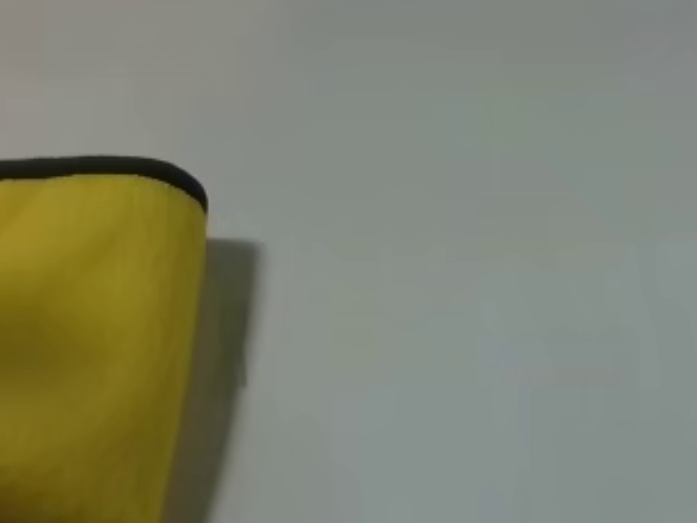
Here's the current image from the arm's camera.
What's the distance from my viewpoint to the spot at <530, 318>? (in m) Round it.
The depth is 0.48 m.

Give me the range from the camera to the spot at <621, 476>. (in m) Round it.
The depth is 0.43 m.

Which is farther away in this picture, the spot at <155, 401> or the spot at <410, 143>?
It's the spot at <410, 143>.

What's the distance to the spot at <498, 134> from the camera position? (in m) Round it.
The camera is 0.55 m from the spot at <498, 134>.

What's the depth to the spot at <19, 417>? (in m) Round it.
Maybe 0.39 m.

